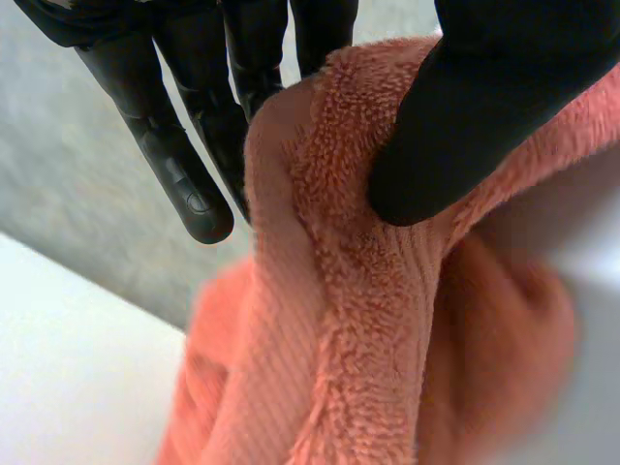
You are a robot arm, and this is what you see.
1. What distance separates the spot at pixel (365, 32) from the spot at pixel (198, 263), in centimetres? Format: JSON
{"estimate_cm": 37.0}
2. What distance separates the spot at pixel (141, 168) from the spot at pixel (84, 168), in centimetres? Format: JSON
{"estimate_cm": 6.3}
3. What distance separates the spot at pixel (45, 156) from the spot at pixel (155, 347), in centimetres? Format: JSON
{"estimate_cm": 25.3}
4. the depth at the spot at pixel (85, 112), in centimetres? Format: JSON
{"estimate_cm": 43.3}
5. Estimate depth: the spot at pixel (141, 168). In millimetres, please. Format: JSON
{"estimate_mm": 457}
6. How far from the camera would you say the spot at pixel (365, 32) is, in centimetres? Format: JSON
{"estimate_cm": 49.1}
